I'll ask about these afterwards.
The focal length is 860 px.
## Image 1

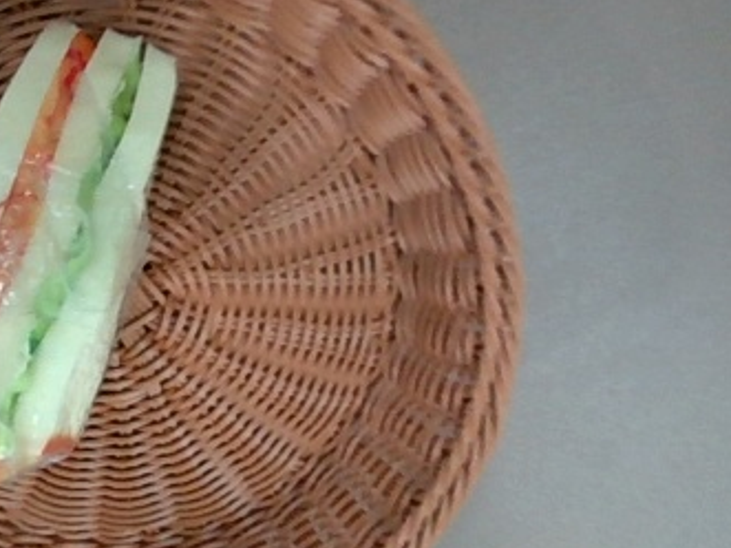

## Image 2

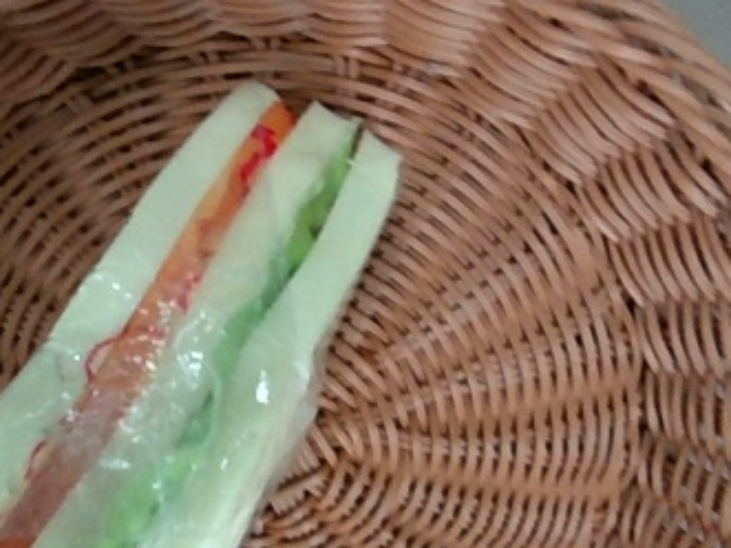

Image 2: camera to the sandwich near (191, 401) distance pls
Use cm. Somewhere near 17.6 centimetres.
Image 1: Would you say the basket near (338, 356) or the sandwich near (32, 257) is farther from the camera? The basket lies farther out.
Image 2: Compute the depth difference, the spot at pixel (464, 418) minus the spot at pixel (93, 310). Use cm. By about 7.5 centimetres.
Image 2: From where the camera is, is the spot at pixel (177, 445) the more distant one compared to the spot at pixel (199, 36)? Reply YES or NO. NO
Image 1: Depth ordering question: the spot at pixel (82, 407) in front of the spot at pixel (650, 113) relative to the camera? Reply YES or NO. YES
